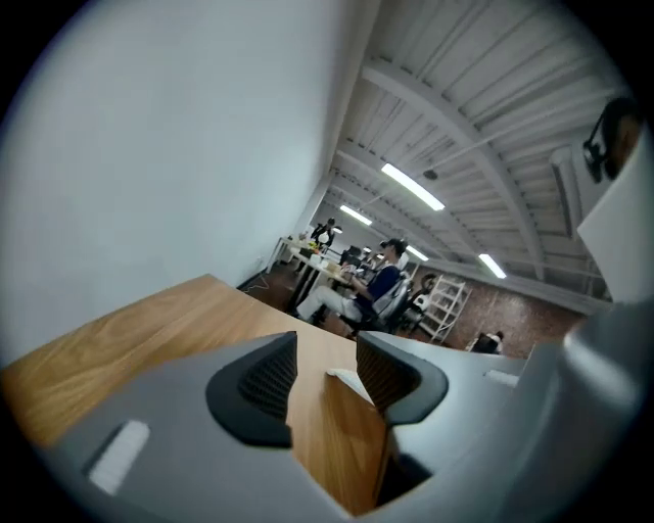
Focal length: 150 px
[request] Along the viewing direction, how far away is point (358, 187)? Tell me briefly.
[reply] The distance between the lens and point (358, 187) is 412 cm.
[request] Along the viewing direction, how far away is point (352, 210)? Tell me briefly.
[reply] The distance between the lens and point (352, 210) is 459 cm.
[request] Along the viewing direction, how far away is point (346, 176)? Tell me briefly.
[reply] The distance between the lens and point (346, 176) is 391 cm.
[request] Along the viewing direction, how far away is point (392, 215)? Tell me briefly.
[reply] The distance between the lens and point (392, 215) is 429 cm.
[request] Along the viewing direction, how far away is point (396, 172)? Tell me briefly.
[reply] The distance between the lens and point (396, 172) is 189 cm.
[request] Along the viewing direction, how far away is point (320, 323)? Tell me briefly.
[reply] The distance between the lens and point (320, 323) is 203 cm.
